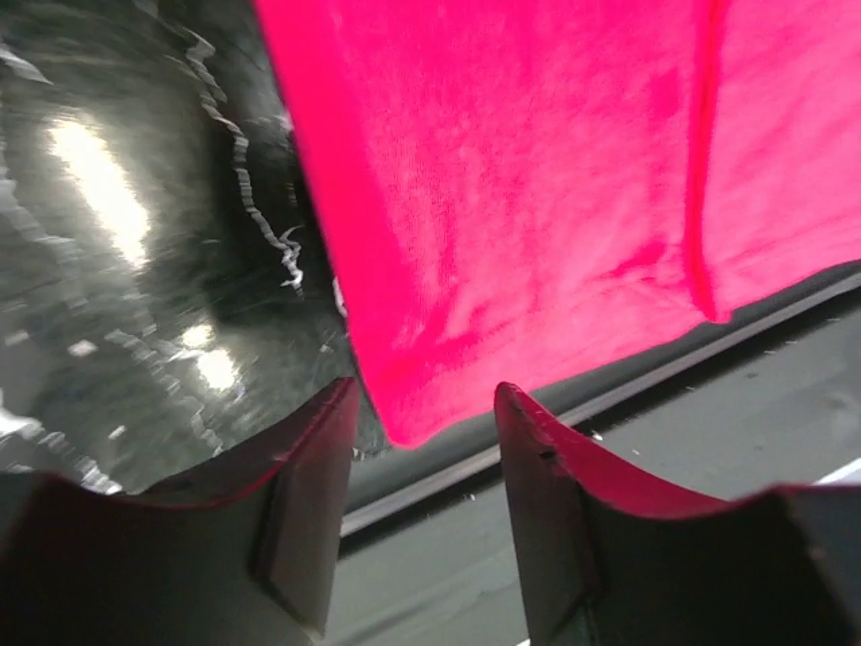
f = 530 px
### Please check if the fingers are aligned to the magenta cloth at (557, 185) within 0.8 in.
No.

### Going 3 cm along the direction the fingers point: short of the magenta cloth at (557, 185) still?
Yes.

